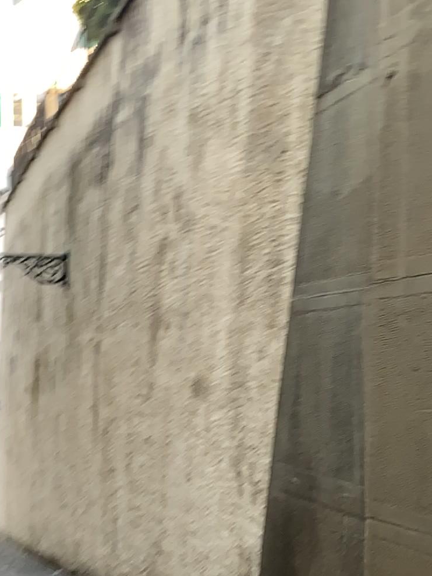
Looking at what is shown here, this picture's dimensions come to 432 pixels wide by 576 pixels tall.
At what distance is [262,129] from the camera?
509cm

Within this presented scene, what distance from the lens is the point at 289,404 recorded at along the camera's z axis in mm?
4547

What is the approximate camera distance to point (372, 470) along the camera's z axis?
343 centimetres

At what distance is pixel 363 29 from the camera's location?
12.4 ft

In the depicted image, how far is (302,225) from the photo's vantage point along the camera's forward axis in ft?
14.7

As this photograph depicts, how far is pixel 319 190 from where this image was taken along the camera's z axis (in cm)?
426

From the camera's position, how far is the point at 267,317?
491 centimetres
